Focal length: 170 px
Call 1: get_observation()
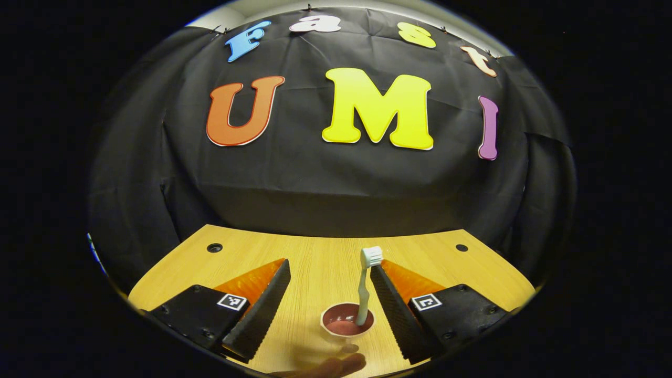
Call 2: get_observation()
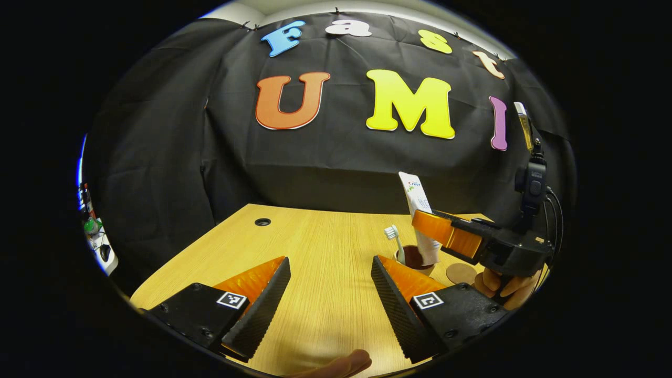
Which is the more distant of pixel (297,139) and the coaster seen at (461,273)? Pixel (297,139)
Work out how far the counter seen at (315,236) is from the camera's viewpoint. 16.7 inches
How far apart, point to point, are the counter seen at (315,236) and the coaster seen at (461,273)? 15.0 inches
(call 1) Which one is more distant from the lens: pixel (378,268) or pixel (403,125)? Pixel (403,125)
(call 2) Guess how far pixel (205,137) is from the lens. 20.0 inches
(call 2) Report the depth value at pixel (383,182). 22.0 inches
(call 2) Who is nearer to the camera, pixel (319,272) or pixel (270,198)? Pixel (319,272)
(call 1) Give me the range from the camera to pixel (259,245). 16.9 inches
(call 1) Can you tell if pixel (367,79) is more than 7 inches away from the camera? Yes
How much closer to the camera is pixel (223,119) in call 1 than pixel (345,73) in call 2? 2.5 inches
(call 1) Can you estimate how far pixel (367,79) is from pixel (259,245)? 25.8 inches
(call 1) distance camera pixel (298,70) 15.1 inches
